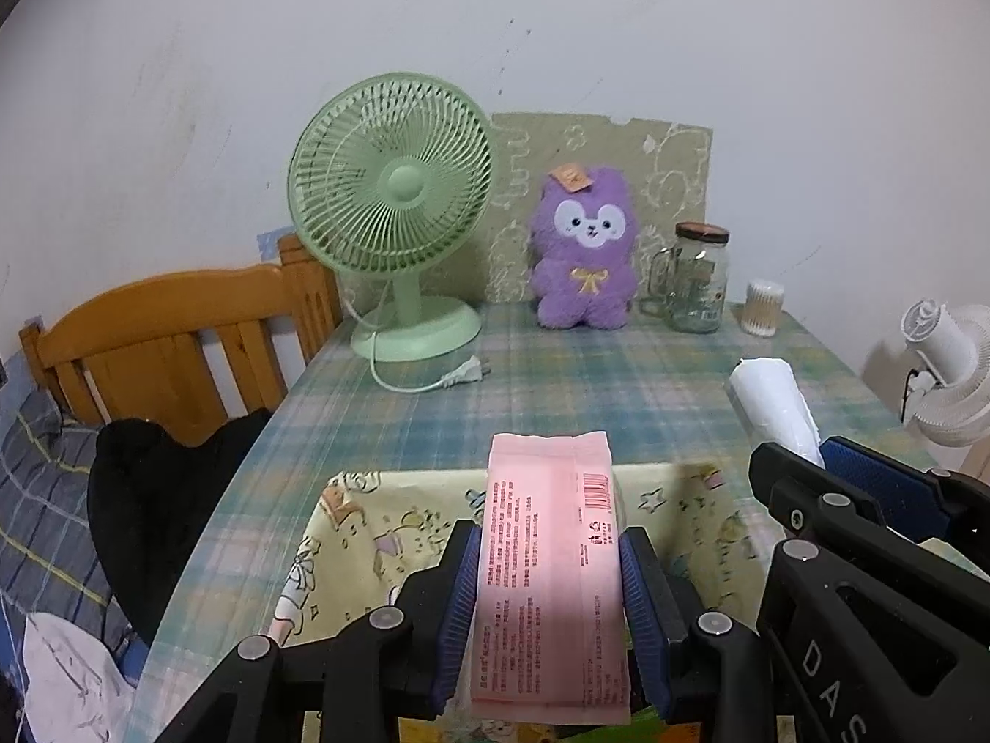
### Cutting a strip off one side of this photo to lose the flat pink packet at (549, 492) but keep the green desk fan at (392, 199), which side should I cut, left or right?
right

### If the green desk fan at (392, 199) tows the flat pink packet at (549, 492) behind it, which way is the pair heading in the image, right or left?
left

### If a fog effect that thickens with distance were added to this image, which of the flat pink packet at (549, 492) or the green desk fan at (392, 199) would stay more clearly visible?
the flat pink packet

